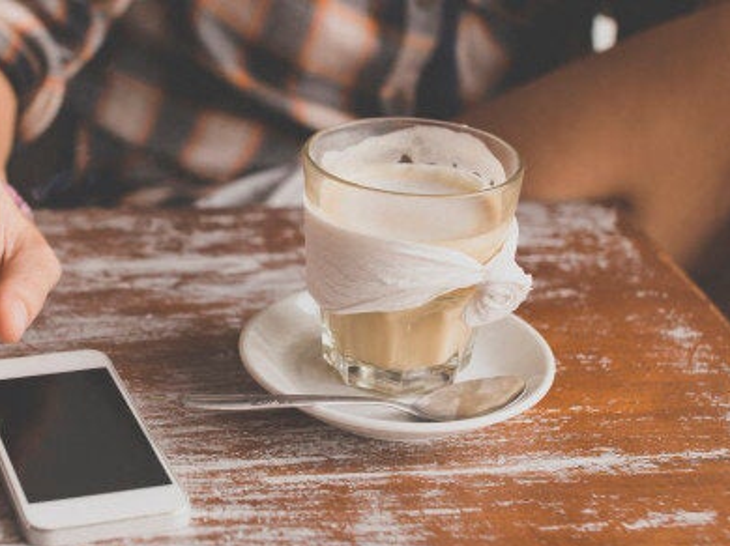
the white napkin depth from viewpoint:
693 millimeters
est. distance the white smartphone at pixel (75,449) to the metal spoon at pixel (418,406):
139 millimeters
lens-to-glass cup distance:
700 millimeters
